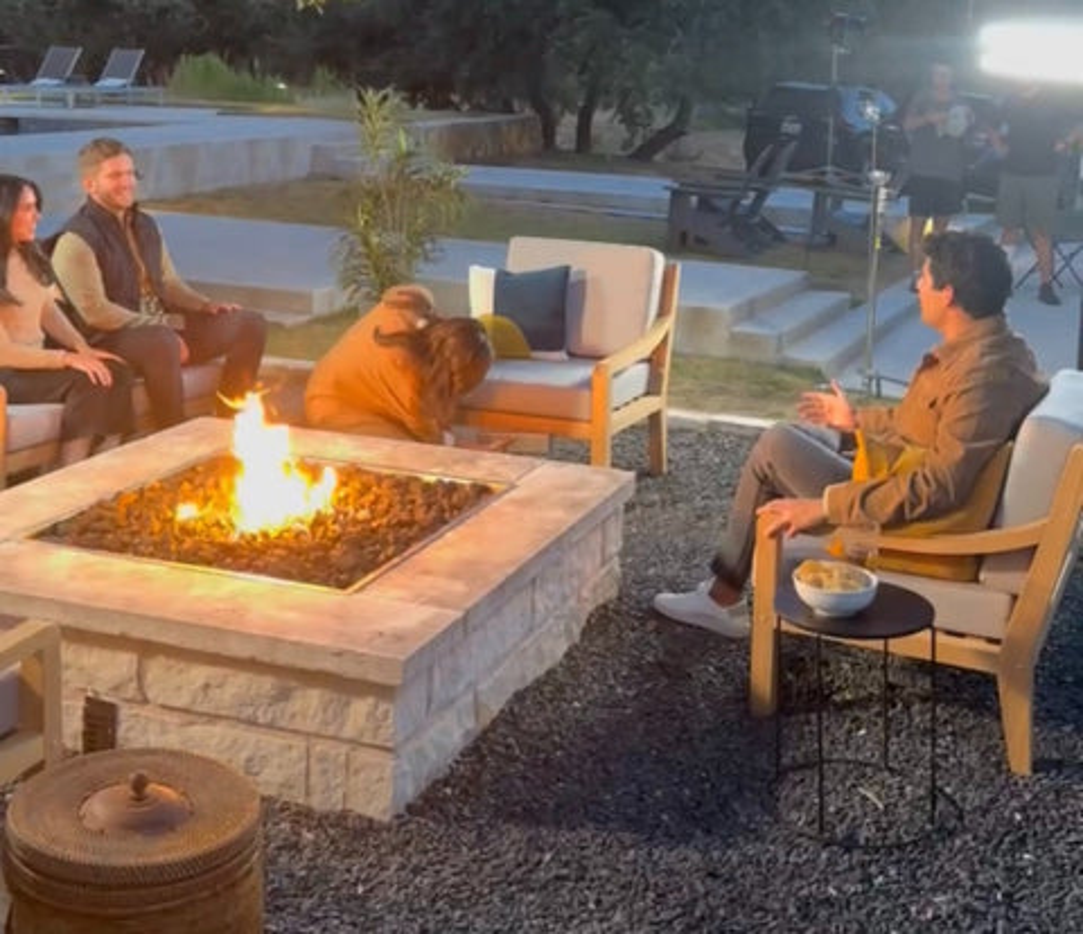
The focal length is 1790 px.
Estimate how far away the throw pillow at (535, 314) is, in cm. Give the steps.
Endpoints: (543, 268), (543, 352)
Actual span ≈ 30.9 cm
Apparent span = 352 - 268 = 84 px
Distance from the camera = focal length · actual span / apparent span = 1790 · 30.9 / 84 = 658.5 cm
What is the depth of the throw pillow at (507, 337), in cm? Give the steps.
Endpoints: (476, 318), (530, 356)
Actual span ≈ 23.9 cm
Apparent span = √((530 - 476)² + (356 - 318)²) = 66 px
Distance from the camera = focal length · actual span / apparent span = 1790 · 23.9 / 66 = 648.2 cm
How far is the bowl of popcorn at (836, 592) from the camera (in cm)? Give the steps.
Endpoints: (791, 579), (877, 591)
Actual span ≈ 18.1 cm
Apparent span = √((877 - 791)² + (591 - 579)²) = 87 px
Distance from the camera = focal length · actual span / apparent span = 1790 · 18.1 / 87 = 372.4 cm
